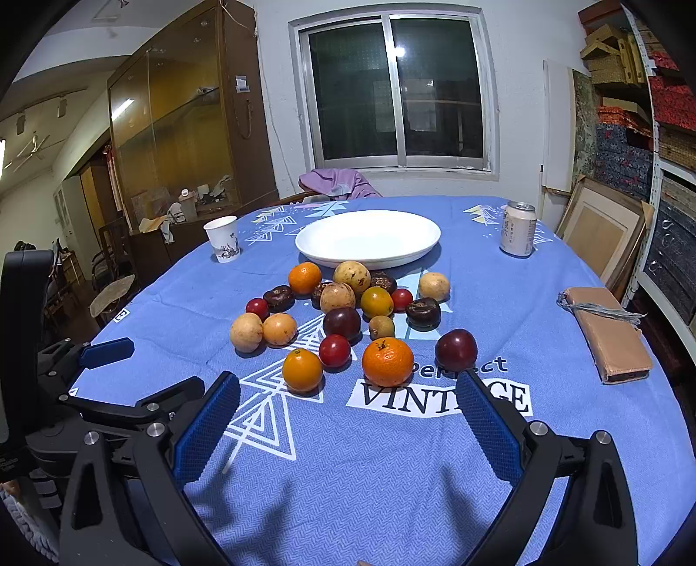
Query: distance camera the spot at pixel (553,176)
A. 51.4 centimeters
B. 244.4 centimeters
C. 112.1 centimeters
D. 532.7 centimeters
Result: C. 112.1 centimeters
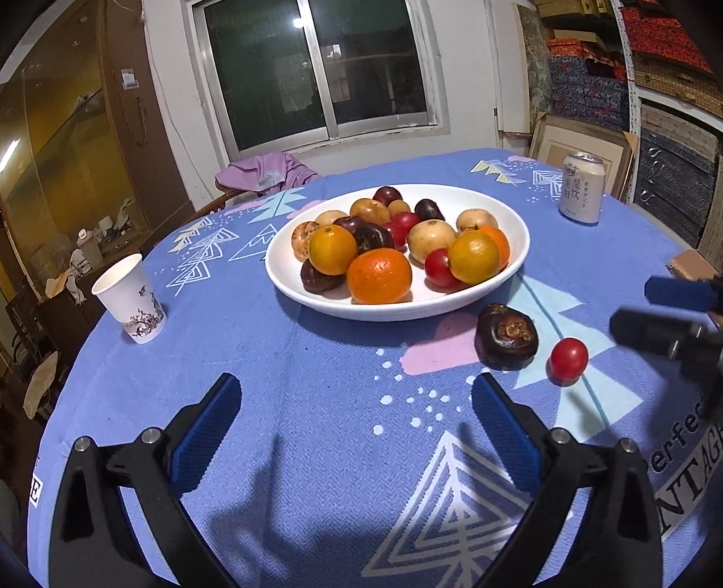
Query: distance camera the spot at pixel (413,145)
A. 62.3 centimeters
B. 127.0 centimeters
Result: B. 127.0 centimeters
